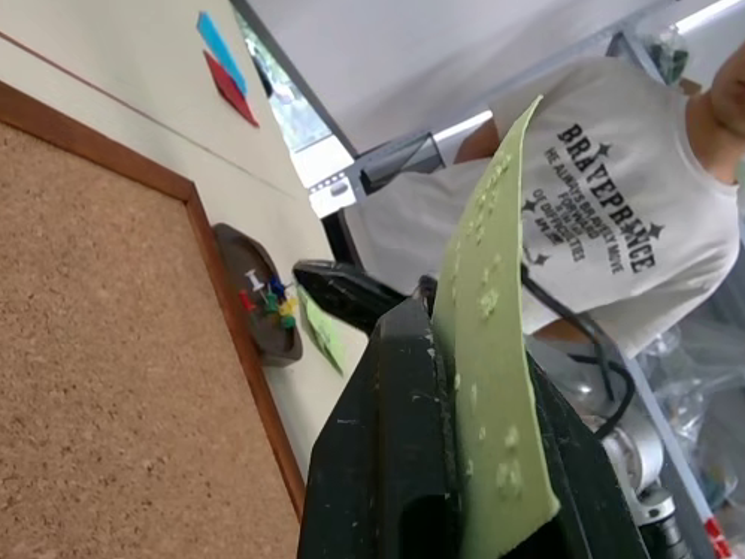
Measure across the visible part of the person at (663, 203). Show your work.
Real size ≈ 41.7 cm
Edge pixels: (564, 67), (720, 282)
Apparent size = √((720 − 564)² + (282 − 67)²) = 266 px
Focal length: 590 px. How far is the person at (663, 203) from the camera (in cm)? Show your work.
Depth = focal length × real size ÷ apparent size = 590 × 41.7 ÷ 266 = 92.5 cm
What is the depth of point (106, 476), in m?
0.180
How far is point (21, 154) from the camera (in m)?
0.210
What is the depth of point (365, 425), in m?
0.066
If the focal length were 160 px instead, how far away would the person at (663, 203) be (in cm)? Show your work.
Depth = focal length × real size ÷ apparent size = 160 × 41.7 ÷ 266 = 25.1 cm
